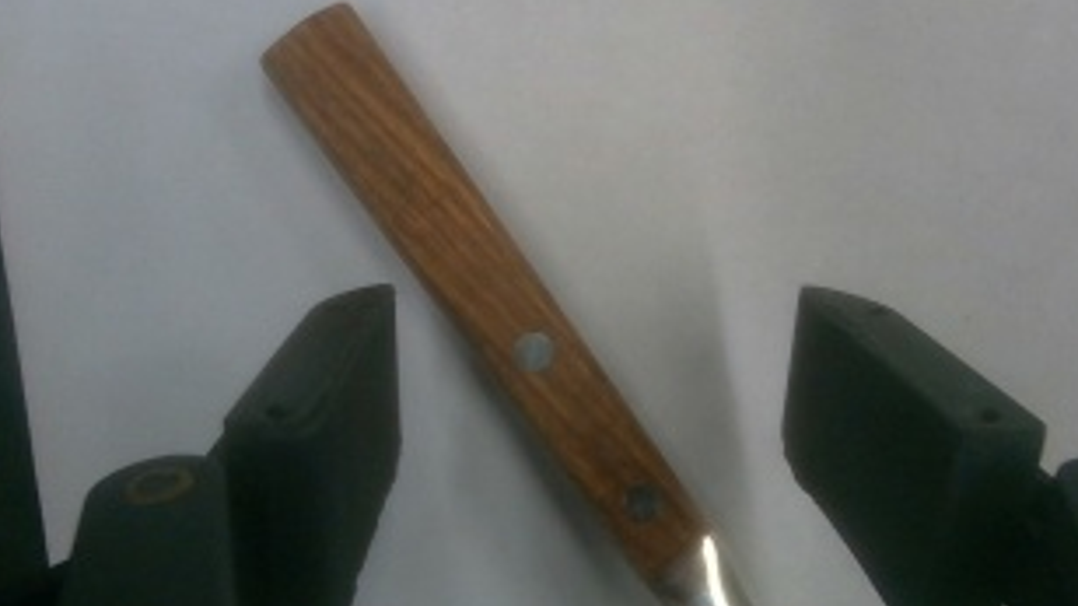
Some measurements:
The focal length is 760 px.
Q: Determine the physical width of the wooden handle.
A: 1.4 centimeters
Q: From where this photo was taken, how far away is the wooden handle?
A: 11.8 centimeters
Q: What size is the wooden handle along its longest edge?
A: 10.2 centimeters
